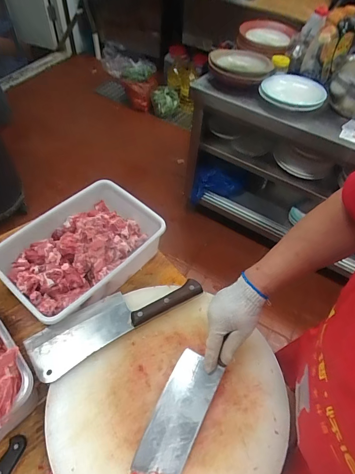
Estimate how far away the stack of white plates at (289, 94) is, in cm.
131.7
